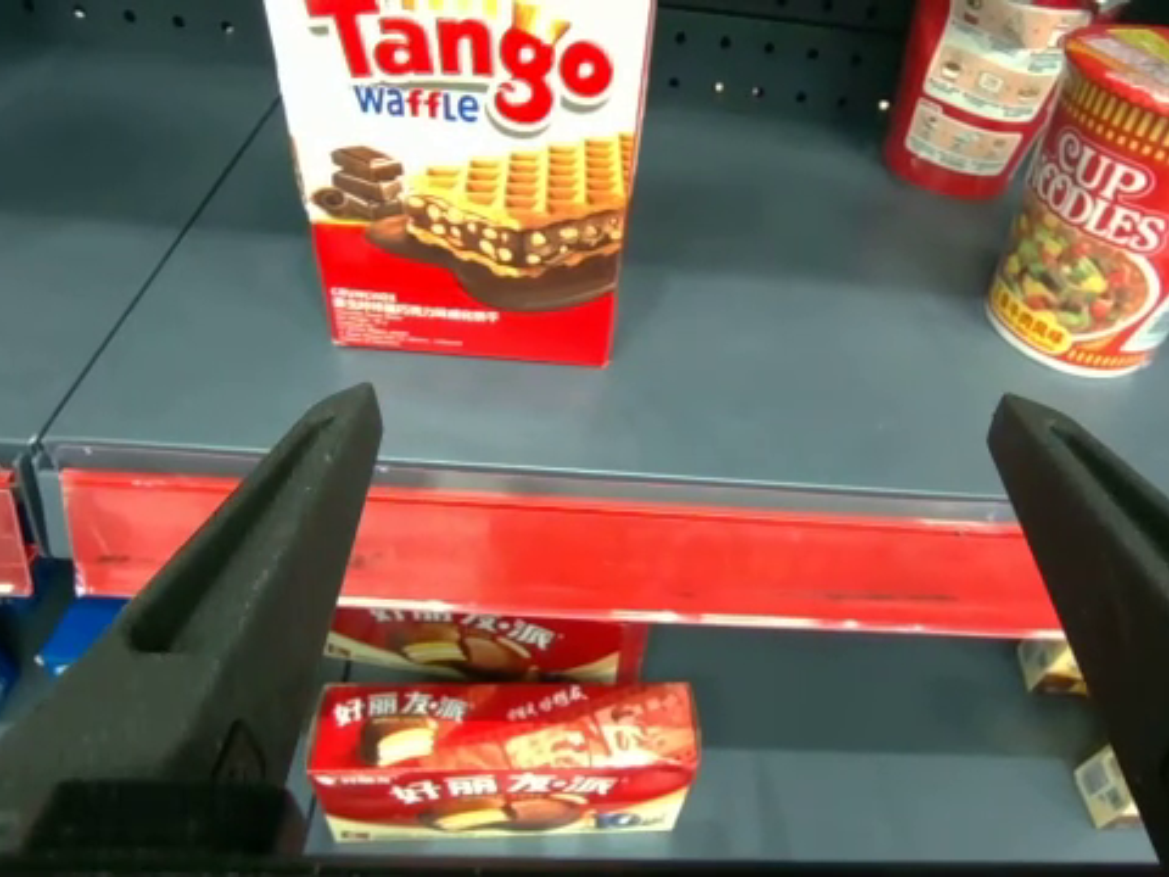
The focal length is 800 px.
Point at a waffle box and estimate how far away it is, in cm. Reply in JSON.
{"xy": [468, 159], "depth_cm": 24.4}
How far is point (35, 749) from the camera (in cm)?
6.2
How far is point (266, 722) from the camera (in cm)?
8.1
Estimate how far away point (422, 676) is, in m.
0.611
